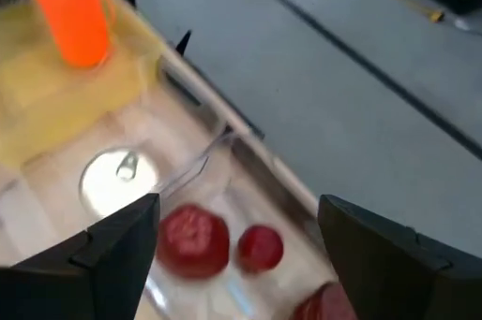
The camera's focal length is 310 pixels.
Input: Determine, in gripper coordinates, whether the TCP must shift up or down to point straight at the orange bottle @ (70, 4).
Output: Up
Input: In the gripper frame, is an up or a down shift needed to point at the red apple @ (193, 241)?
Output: Down
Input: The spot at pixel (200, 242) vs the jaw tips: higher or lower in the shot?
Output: Lower
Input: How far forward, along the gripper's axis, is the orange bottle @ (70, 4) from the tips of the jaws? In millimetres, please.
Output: Approximately 309 millimetres
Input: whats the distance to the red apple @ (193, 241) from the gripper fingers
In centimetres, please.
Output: Approximately 16.5 centimetres
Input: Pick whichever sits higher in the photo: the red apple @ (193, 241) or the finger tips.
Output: The finger tips
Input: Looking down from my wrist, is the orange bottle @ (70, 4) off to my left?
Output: Yes
